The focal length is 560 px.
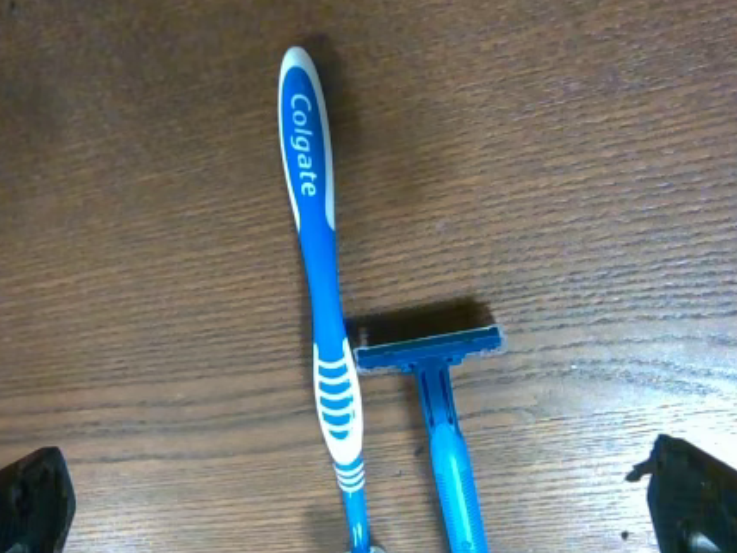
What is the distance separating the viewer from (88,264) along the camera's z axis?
17.2 centimetres

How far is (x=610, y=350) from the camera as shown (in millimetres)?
162

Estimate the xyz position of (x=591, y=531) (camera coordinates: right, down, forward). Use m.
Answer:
(0.069, 0.079, 0.177)

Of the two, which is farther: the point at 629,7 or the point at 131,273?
the point at 131,273

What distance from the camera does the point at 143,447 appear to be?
0.186m

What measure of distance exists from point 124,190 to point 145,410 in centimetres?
7.3

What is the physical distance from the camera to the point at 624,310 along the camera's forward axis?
0.159m

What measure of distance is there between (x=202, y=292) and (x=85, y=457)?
0.078m

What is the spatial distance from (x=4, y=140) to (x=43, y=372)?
0.077m

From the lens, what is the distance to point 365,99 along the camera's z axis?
152 millimetres

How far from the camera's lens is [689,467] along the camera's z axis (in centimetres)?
8.2

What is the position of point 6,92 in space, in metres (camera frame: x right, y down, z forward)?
(-0.109, -0.056, 0.161)

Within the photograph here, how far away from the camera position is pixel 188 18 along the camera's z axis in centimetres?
15.1

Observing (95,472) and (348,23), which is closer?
(348,23)

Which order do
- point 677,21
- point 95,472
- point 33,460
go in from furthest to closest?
1. point 95,472
2. point 677,21
3. point 33,460

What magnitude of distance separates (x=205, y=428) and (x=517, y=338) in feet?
0.339

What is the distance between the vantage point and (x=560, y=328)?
0.531 feet

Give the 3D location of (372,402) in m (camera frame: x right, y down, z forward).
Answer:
(0.001, 0.039, 0.173)

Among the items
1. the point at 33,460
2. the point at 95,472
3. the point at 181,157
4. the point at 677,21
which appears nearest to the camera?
the point at 33,460

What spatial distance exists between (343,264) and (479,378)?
53 mm

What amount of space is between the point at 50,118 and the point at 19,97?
0.011 meters

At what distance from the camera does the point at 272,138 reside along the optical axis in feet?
0.514

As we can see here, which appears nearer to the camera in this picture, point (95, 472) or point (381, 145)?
point (381, 145)
